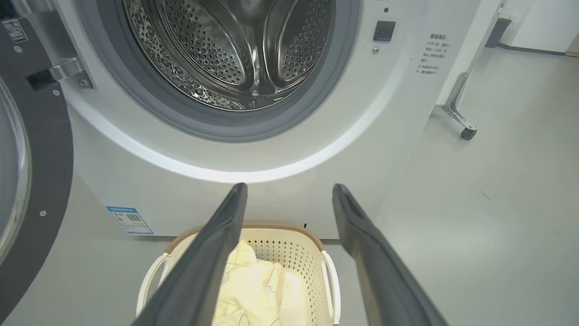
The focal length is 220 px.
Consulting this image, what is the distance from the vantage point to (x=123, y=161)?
0.366 m

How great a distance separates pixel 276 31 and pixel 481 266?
2.509 feet

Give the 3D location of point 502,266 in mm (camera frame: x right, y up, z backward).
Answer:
(522, -266, -513)

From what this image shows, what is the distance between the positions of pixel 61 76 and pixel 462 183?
3.295ft

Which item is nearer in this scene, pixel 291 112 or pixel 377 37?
pixel 377 37

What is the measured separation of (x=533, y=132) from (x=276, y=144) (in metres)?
1.361

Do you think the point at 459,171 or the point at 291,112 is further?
the point at 459,171

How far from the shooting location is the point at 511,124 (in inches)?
41.83

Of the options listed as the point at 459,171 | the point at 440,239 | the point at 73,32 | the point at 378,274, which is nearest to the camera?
the point at 378,274

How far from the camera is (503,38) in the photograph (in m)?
2.511

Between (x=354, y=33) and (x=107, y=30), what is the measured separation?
0.293 m

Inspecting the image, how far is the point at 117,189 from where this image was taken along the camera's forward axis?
0.414 m

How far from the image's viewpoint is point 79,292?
443 millimetres

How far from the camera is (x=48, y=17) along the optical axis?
0.233m

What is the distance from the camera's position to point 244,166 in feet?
1.306

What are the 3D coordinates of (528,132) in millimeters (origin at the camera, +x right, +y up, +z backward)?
(1157, 121, -1012)

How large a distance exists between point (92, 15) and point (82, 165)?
0.257m

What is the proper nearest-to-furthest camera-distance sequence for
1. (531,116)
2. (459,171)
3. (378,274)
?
1. (378,274)
2. (459,171)
3. (531,116)

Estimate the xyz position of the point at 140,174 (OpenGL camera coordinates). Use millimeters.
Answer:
(-258, -31, -387)

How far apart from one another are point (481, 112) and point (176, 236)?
1498 millimetres

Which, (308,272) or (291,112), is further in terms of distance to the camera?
(308,272)

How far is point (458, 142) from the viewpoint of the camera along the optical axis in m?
0.920

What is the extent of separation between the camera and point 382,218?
613 mm
